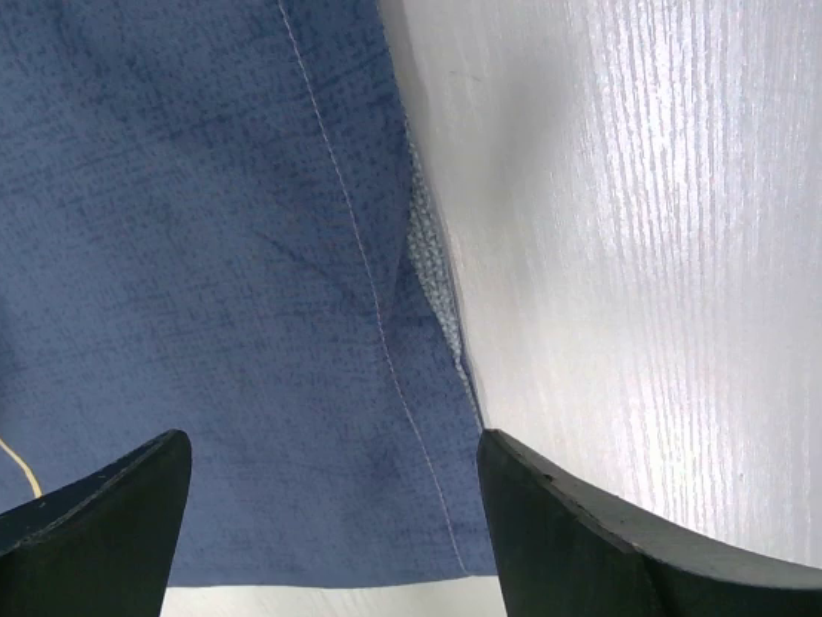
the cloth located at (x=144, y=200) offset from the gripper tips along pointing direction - 0.073m.
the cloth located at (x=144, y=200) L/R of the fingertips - Left.
